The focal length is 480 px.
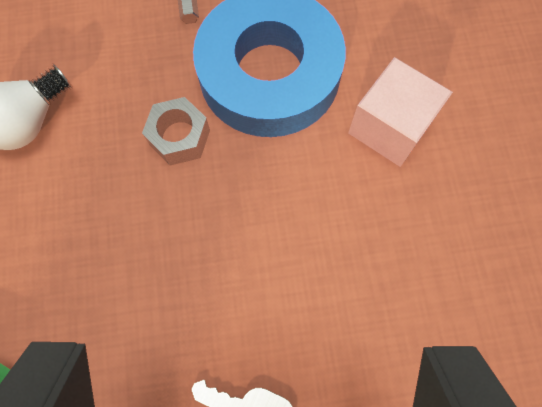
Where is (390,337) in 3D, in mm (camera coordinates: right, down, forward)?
(50, 56, 202)

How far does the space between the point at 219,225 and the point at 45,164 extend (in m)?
0.09

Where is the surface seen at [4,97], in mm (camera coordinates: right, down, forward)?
(-114, -45, 204)

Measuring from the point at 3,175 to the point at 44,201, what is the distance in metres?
0.03

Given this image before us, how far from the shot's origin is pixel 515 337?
20.2cm

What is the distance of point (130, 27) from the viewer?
0.25 m

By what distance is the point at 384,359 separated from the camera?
0.655 feet

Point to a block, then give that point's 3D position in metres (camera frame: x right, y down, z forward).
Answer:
[397,111], at (0.053, -0.038, 0.200)

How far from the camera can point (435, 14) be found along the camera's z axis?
0.25m

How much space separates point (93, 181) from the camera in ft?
0.73

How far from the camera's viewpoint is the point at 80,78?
23.9 centimetres

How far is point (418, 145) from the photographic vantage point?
227 mm

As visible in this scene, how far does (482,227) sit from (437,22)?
0.11 meters

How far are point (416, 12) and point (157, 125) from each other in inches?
5.70

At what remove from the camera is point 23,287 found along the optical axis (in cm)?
21.0

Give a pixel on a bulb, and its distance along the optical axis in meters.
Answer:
[13,109], 0.205 meters

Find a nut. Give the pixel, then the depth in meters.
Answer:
(173, 116), 0.225 meters
